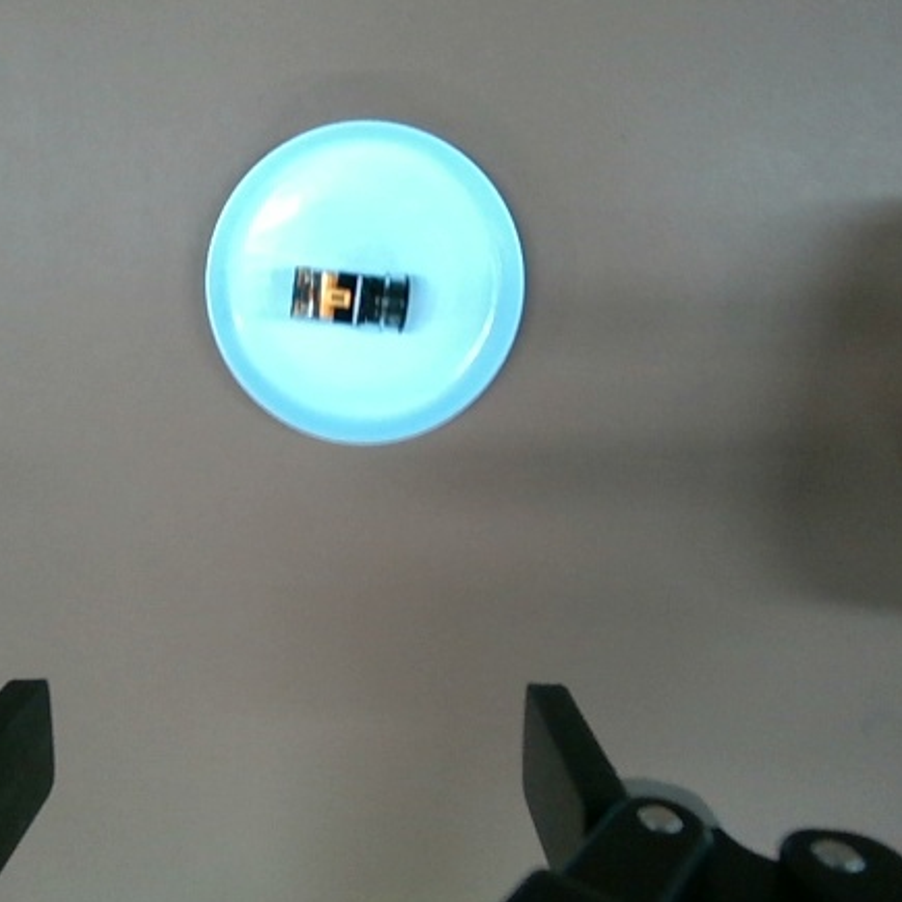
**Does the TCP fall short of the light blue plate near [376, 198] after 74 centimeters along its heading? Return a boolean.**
False

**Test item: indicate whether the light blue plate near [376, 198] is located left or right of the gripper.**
Right

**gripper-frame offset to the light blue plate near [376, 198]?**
Right: 3.2 centimeters, up: 16.6 centimeters, forward: 31.8 centimeters

